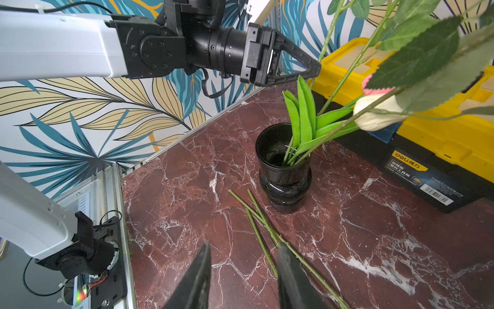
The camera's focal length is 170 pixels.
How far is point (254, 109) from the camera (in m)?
0.633
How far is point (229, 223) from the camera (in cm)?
41.5
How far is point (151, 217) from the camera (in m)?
0.470
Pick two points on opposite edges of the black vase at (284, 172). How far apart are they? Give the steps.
True size ≈ 18.7 cm
Endpoints: (278, 123), (290, 212)
Size in pixels = sqrt((290 - 278)^2 + (212 - 123)^2) = 90 px
